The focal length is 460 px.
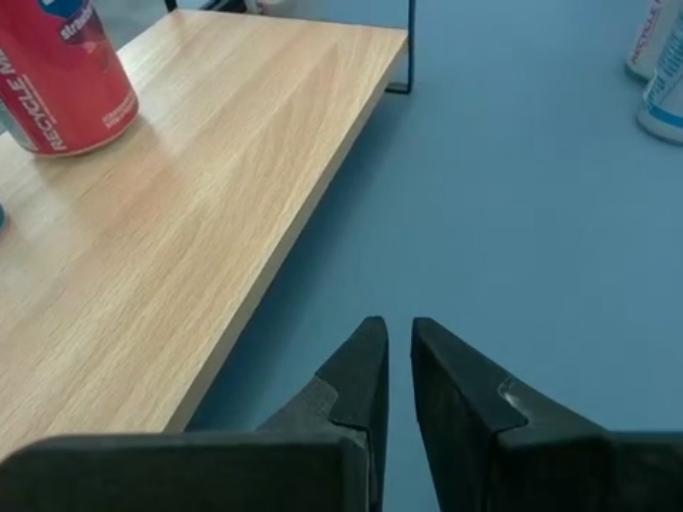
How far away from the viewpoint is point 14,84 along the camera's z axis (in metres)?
0.22

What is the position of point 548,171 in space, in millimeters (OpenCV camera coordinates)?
(131, -53, 286)

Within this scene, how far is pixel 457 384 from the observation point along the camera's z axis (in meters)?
0.07

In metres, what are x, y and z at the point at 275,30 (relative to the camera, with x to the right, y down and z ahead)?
(-0.048, -0.164, 0.337)

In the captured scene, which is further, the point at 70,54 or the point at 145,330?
the point at 70,54

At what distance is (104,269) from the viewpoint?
18.7cm

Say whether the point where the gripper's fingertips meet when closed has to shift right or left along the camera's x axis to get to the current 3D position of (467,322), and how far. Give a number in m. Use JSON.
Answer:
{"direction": "right", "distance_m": 0.045}

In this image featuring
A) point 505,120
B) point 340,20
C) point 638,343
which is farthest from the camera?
point 340,20

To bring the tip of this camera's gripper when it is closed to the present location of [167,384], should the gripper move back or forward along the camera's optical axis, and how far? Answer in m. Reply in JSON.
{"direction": "forward", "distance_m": 0.043}

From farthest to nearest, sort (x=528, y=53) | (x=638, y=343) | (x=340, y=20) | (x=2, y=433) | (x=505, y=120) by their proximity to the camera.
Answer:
(x=340, y=20) > (x=528, y=53) > (x=505, y=120) > (x=638, y=343) > (x=2, y=433)

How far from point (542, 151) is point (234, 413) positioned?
0.813 ft

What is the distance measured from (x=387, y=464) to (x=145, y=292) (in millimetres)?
113

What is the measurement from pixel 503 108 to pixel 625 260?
0.15 m

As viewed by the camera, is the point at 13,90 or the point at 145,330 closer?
the point at 145,330

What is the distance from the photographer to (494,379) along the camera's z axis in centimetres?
7.2

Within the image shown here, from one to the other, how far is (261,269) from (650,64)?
0.30m

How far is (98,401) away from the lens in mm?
148

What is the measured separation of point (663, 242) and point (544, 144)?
102mm

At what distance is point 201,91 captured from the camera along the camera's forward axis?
29.1 centimetres

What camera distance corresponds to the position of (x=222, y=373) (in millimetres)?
207

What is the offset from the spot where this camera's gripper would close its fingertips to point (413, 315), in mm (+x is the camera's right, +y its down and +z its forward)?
(21, 8, 109)

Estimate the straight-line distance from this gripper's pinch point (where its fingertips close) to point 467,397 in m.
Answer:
0.04

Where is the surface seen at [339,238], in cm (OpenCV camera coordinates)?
(-0.1, -1.0, 25.7)

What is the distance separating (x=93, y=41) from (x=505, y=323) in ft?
0.80

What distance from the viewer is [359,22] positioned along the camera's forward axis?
0.44m

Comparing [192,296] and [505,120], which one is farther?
[505,120]

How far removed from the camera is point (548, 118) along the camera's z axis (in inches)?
12.70
